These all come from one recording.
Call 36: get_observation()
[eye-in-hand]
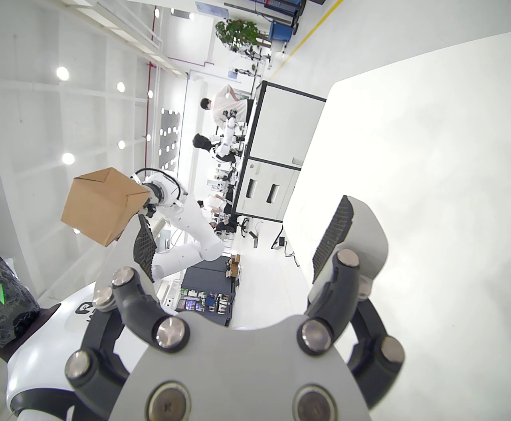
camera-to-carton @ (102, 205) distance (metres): 0.27
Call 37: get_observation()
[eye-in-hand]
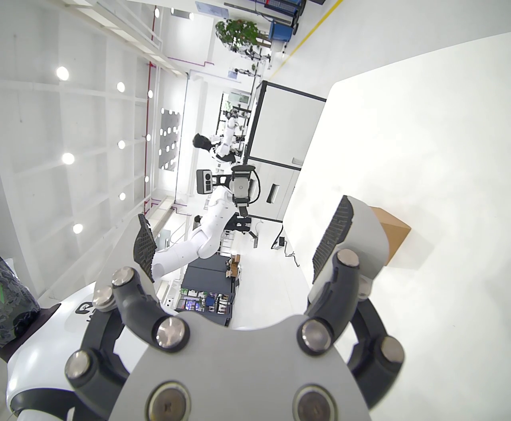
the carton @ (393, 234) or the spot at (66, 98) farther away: spot at (66, 98)
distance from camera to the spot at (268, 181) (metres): 1.15
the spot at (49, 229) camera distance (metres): 3.32
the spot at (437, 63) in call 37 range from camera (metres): 0.28
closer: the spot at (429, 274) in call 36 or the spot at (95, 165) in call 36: spot at (429, 274) in call 36
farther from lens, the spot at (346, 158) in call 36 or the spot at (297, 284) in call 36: spot at (297, 284) in call 36
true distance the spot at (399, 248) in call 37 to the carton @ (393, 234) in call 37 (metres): 0.03
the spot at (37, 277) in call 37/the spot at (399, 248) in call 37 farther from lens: spot at (37, 277) in call 37
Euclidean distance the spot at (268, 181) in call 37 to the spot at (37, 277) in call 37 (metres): 4.63
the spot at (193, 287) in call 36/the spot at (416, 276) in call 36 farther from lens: spot at (193, 287) in call 36
